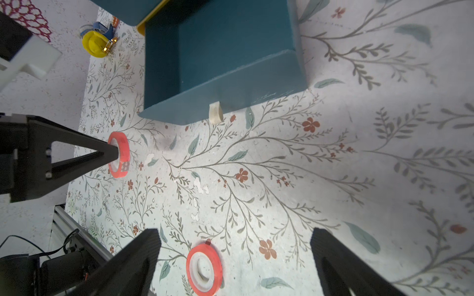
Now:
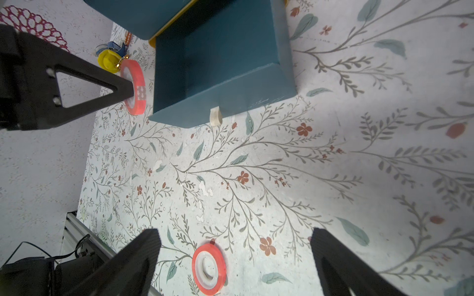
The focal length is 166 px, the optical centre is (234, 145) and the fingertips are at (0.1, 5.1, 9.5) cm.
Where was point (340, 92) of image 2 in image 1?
[353, 83]
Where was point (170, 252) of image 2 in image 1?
[164, 251]
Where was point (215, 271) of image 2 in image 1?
[210, 272]
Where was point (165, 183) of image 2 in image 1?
[157, 179]
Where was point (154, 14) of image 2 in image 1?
out of view
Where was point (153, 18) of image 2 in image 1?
out of view
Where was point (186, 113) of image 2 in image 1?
[181, 109]
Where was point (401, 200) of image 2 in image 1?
[418, 206]
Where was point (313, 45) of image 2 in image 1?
[323, 30]
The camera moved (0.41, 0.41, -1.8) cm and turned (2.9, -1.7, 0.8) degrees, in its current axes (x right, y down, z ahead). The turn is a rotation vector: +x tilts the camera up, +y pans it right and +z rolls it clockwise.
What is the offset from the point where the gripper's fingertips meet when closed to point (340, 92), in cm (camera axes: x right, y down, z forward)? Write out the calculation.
Same point in image 1: (353, 83)
Lens distortion: small
Without the rotation = (353, 83) rotated by (-2.9, 1.7, -0.8) degrees = (358, 89)
Disparity in x = 358 - 340 = 18 px
Pixels from centre = 358 - 234 = 124 px
Depth = (focal length * move right - pixels from centre * move ahead) / disparity = (166 * 0.41 - 124 * (-1.8)) / 18 = (68.06 - (-223.2)) / 18 = 291.26 / 18 = 16.2 cm
Right of the camera: about 10.3 cm
Down from the camera: about -4.8 cm
From the fingertips = (right, down, depth) - fingertips = (10.3, -4.8, 16.2) - (0.1, 5.1, 9.5) = (10.2, -9.9, 6.7) cm
Would closing now pinch that exact spot? no
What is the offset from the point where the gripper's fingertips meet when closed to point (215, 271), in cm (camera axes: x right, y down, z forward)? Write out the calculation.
Same point in image 1: (210, 272)
Lens distortion: small
Without the rotation = (210, 272) rotated by (-2.9, 1.7, -0.8) degrees = (216, 286)
Disparity in y = 286 - 271 = 15 px
Pixels from centre = 286 - 145 = 141 px
Depth = (focal length * move down - pixels from centre * move ahead) / disparity = (166 * 0.41 - 141 * (-1.8)) / 15 = (68.06 - (-253.8)) / 15 = 321.86 / 15 = 21.5 cm
Right of the camera: about -2.6 cm
Down from the camera: about 15.3 cm
From the fingertips = (right, down, depth) - fingertips = (-2.6, 15.3, 21.5) - (0.1, 5.1, 9.5) = (-2.7, 10.2, 12.0) cm
Would closing now pinch that exact spot? no
